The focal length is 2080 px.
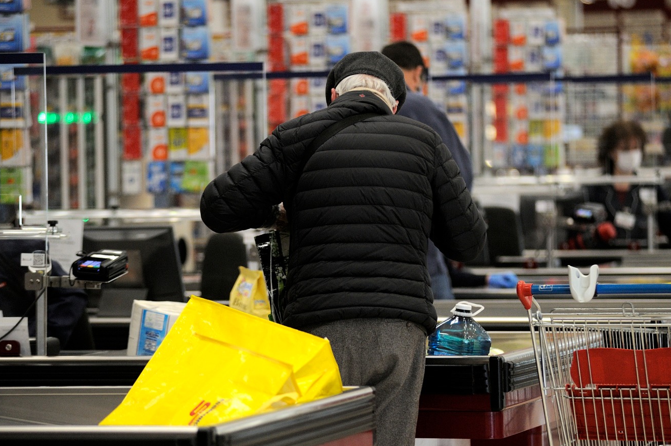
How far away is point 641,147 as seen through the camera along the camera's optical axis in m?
16.1

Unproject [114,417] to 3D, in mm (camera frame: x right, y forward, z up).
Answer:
(-467, 4409, -411)

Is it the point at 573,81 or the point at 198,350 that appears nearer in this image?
the point at 198,350

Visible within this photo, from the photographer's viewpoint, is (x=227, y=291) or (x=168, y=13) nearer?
(x=227, y=291)

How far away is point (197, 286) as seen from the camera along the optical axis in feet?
37.6

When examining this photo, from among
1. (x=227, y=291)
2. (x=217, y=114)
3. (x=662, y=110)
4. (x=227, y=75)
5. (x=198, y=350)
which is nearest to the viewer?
(x=198, y=350)

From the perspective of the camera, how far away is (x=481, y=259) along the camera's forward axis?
616 inches

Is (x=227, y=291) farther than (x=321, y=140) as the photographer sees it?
Yes

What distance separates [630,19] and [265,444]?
1277 inches

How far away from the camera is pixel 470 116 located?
18948mm

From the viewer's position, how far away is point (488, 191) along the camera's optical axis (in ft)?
51.0

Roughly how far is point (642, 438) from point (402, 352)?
0.63 meters

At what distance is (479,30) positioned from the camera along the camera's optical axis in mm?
19000

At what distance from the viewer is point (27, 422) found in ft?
16.8

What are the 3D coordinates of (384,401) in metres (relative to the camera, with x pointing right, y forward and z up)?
(0.12, 5.21, -0.45)

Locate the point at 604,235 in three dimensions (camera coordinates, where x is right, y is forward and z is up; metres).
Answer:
(1.96, 15.13, -0.09)

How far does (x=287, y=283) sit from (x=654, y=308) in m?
3.06

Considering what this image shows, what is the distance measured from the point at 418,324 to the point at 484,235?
18.2 inches

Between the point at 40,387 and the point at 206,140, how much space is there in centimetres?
735

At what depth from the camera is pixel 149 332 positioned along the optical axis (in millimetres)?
6243

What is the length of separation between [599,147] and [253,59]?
274 centimetres

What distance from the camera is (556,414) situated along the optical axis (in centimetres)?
514

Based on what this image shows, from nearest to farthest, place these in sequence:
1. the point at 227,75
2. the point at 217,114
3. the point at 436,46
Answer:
the point at 227,75
the point at 217,114
the point at 436,46
